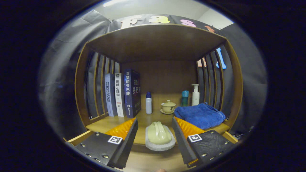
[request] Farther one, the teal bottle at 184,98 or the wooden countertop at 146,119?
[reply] the teal bottle
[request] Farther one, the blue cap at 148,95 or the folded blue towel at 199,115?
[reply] the blue cap
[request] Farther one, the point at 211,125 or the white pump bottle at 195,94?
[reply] the white pump bottle at 195,94
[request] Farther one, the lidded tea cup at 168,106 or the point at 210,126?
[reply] the lidded tea cup at 168,106
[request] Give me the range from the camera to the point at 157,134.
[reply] ~6.2 in
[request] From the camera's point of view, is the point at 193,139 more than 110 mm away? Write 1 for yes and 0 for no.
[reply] 0
